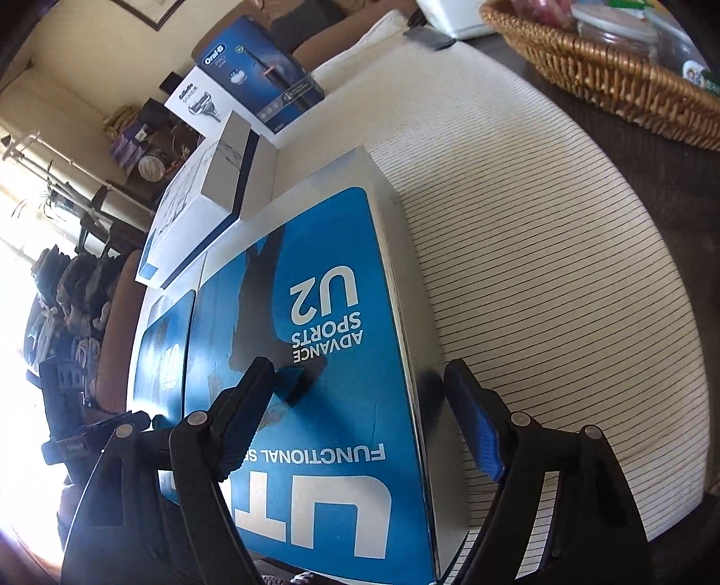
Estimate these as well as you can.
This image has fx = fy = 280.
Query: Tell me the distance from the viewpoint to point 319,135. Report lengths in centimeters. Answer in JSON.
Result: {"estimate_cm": 34.0}
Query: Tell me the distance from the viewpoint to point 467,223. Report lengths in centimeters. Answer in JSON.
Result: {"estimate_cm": 17.2}
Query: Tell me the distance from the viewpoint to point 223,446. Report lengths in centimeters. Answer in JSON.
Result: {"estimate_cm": 6.8}
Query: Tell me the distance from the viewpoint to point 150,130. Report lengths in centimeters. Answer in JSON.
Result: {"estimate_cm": 142.0}
